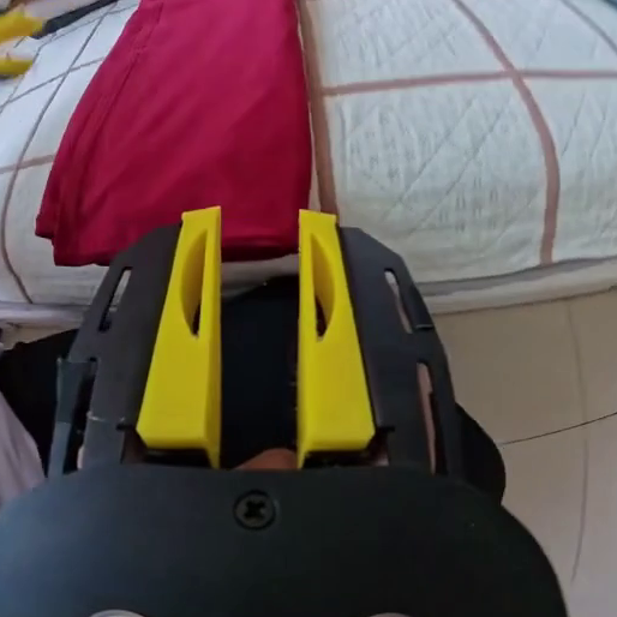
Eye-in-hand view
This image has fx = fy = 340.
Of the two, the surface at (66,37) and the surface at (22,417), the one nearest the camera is the surface at (22,417).
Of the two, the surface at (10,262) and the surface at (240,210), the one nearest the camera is the surface at (240,210).
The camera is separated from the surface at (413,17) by 274 millimetres.
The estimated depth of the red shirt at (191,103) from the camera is 274 millimetres.
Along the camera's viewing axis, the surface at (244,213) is 246 millimetres out.
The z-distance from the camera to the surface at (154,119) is 277 millimetres.
